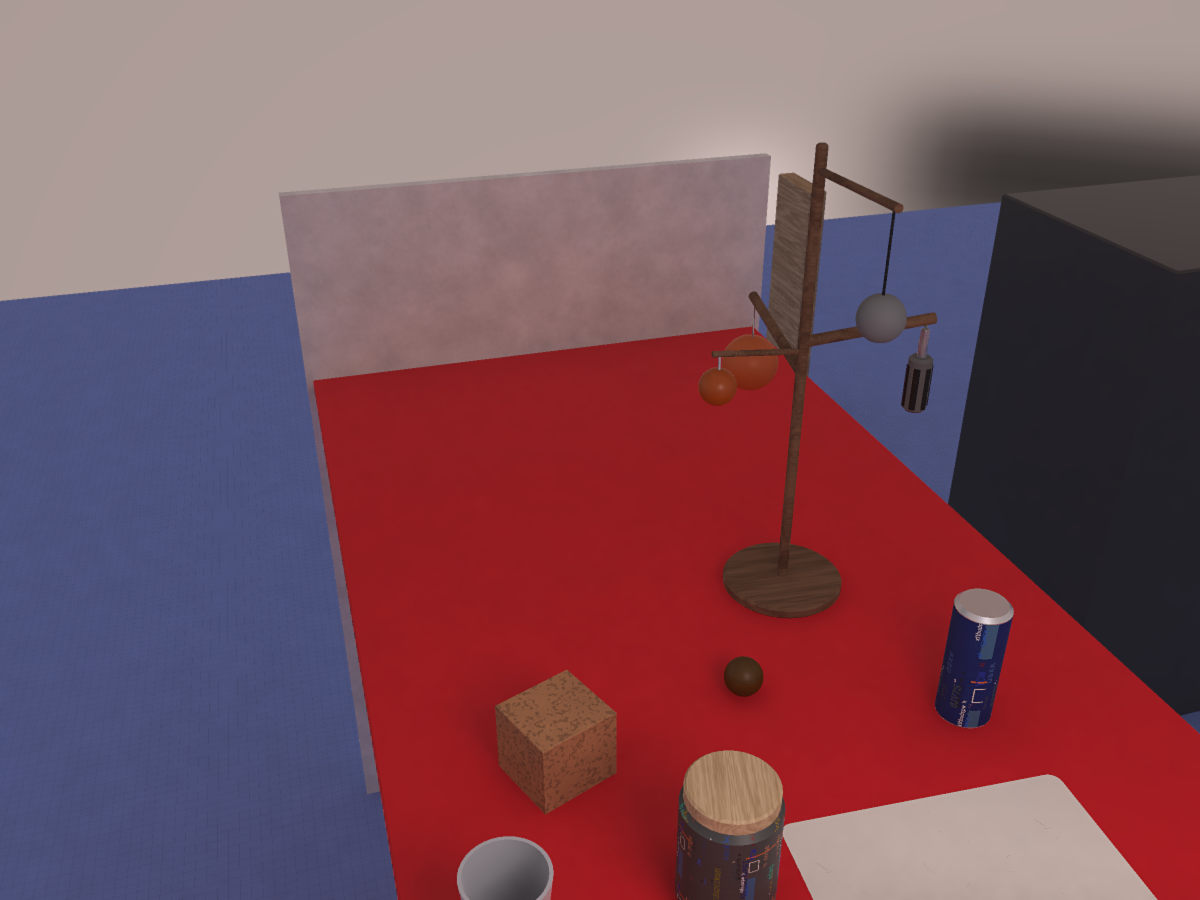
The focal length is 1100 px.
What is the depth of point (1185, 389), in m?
1.925
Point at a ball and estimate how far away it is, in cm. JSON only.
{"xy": [743, 676], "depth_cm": 108.1}
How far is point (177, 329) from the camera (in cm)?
431.3
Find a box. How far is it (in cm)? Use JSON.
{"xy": [556, 740], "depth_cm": 94.6}
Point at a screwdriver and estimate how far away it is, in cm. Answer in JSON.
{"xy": [918, 377], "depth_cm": 115.3}
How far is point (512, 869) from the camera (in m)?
0.837
